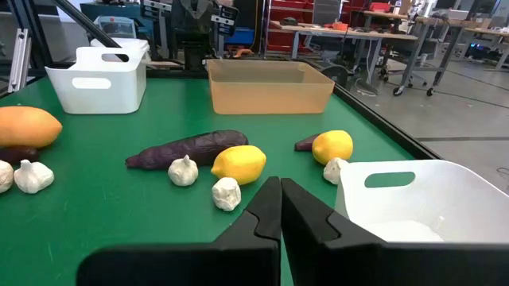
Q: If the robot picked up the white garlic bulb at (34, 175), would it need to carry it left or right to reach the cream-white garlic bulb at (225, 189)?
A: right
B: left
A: A
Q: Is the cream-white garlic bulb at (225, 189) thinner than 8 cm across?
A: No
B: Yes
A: B
